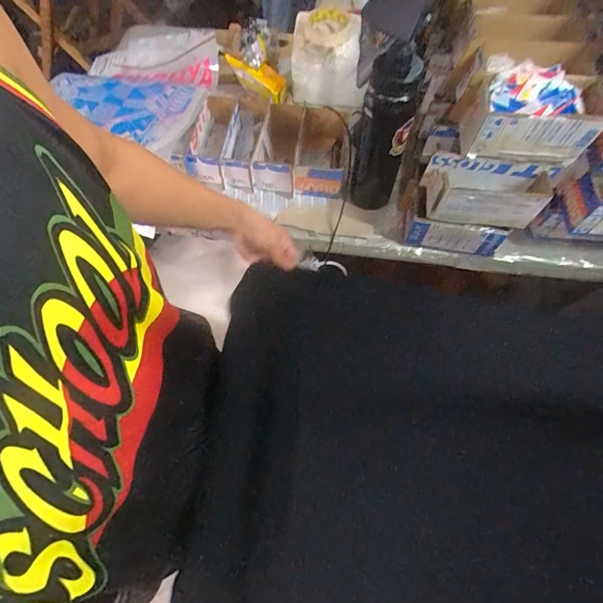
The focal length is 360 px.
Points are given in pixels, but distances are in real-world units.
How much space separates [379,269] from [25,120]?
0.630m

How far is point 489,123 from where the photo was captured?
473 millimetres

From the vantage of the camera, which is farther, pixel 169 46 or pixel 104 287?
pixel 169 46

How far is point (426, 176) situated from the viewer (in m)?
0.585

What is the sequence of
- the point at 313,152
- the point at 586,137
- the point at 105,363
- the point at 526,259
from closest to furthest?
the point at 105,363
the point at 586,137
the point at 526,259
the point at 313,152

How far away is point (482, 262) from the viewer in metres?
0.659

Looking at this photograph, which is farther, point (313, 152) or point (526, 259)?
point (313, 152)

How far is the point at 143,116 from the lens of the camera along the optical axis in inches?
27.65

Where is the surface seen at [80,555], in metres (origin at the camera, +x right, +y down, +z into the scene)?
(-0.135, 0.155, 0.220)

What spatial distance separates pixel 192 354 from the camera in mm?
516

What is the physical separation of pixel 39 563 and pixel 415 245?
0.622m

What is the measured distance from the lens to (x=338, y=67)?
0.719m

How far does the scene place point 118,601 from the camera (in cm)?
39.3

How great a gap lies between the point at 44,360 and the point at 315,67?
755 mm

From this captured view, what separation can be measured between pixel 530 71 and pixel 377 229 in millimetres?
306

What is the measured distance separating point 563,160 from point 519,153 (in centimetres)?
6.4

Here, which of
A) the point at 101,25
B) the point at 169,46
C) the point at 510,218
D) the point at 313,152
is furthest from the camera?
the point at 101,25

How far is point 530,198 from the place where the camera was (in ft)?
1.656

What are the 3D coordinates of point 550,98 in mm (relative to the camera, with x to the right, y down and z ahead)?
(338, -276, 492)

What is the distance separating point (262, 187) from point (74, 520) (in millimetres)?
611

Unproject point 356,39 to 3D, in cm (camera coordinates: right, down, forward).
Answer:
(10.9, -52.2, 72.1)

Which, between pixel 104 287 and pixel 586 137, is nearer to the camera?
pixel 104 287

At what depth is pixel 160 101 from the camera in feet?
2.327
